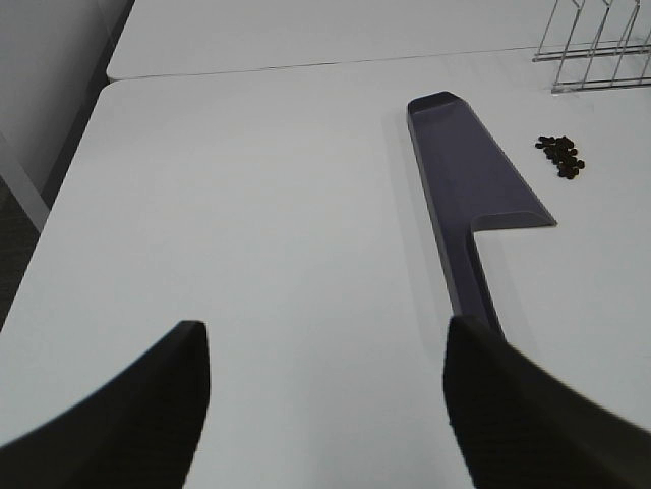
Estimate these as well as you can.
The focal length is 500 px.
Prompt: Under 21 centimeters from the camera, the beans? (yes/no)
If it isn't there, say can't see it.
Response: no

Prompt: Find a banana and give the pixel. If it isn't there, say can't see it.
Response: can't see it

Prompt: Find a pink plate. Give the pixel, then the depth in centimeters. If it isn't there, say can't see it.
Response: can't see it

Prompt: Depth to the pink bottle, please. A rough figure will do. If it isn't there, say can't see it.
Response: can't see it

